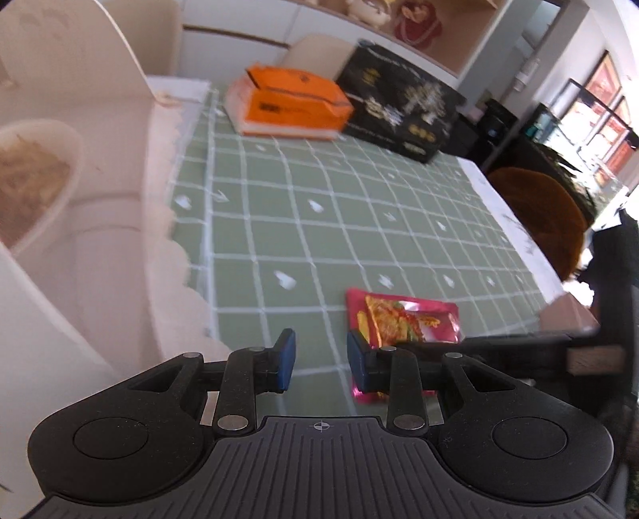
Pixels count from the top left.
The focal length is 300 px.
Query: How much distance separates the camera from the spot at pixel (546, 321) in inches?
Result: Around 14.0 inches.
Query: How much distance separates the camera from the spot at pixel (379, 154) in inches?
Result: Around 18.3 inches.
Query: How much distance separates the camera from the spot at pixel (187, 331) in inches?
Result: Around 6.8 inches.
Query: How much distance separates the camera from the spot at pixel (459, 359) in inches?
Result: Around 3.4 inches.
